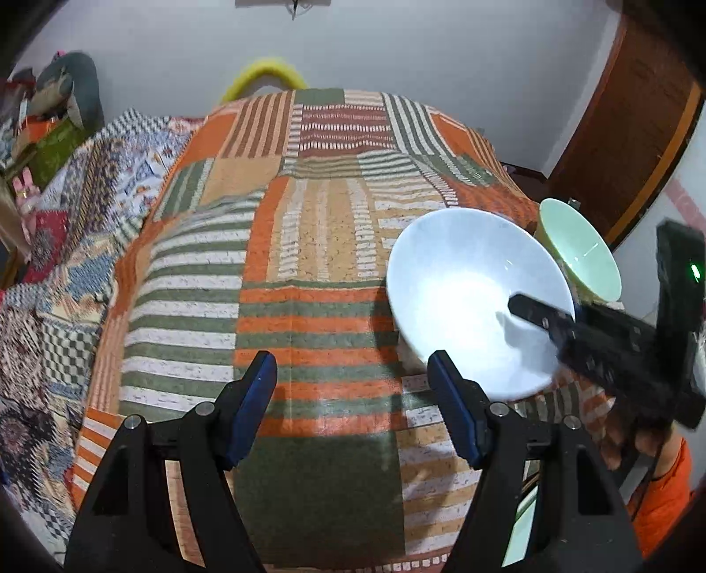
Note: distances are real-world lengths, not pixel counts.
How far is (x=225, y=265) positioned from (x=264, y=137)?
34.7 cm

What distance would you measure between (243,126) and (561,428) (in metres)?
0.608

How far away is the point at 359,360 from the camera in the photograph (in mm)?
184

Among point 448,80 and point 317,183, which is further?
point 448,80

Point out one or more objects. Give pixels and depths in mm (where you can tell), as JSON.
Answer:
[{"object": "orange sleeve", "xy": [666, 497]}, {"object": "bed", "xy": [309, 247], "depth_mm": 228}]

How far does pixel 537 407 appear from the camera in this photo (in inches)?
6.42

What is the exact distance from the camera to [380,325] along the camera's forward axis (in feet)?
0.659

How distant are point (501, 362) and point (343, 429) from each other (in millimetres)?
115

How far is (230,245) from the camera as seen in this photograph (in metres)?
0.221

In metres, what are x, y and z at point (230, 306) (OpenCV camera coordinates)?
(-0.095, 0.017, 0.193)

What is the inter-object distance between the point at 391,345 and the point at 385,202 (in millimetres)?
147

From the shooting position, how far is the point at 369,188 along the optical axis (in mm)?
291

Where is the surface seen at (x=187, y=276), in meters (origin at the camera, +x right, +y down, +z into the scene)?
(-0.141, -0.007, 0.199)

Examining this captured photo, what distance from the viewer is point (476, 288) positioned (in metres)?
0.202

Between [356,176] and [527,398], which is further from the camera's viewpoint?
[356,176]

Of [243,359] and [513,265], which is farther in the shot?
[513,265]

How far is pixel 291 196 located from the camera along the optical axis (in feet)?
0.890

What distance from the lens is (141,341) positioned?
0.164 metres
